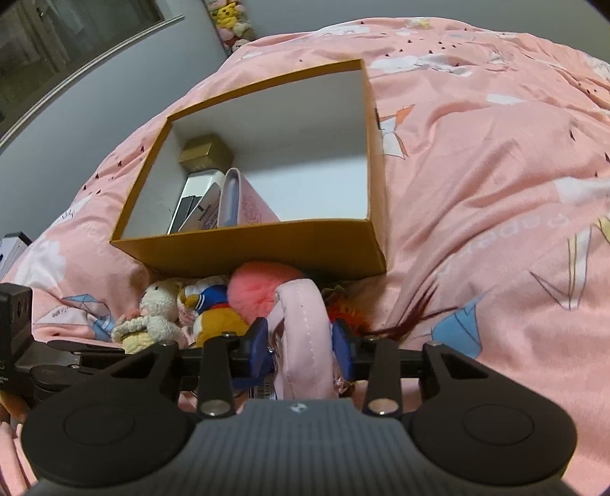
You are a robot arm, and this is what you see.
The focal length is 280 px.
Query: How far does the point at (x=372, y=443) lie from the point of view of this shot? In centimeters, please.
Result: Close to 4.4 centimeters.
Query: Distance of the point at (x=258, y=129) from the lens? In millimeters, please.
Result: Approximately 381 millimeters.
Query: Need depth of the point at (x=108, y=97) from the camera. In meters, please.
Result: The point at (x=108, y=97) sits about 1.116 meters away.
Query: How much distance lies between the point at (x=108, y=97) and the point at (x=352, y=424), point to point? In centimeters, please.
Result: I'd say 176.7 centimeters.
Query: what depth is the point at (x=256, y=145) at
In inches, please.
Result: I'd estimate 16.2 inches.
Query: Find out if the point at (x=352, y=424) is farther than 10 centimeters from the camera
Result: No.
